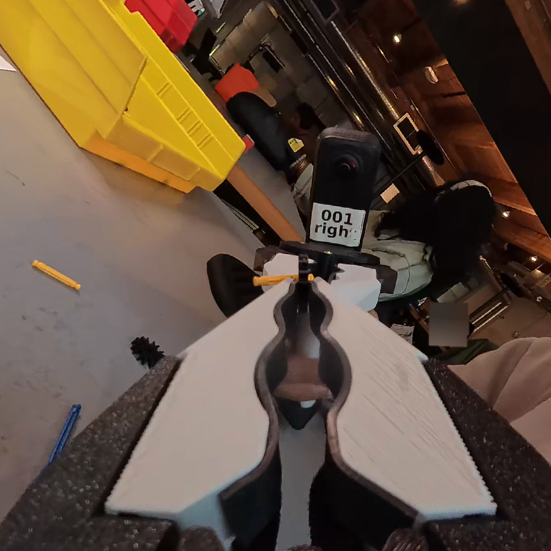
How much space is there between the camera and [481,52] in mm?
3720

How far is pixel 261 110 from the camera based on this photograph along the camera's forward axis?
4.525 feet

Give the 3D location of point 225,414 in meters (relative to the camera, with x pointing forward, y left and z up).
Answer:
(0.079, 0.010, -0.029)

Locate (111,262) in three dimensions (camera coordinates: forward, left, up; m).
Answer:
(0.298, 0.114, 0.006)

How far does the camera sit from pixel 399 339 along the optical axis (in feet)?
0.329

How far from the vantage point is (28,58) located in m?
0.413

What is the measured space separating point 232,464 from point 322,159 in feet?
0.816

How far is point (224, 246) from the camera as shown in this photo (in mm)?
542

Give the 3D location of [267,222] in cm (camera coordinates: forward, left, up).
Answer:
(74.1, 0.9, 8.8)

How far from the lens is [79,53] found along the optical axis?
390 millimetres

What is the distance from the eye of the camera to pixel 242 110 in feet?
4.525

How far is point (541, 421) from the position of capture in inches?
11.20

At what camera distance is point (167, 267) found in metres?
0.363

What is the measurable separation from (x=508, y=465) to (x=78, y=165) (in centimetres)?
39.0
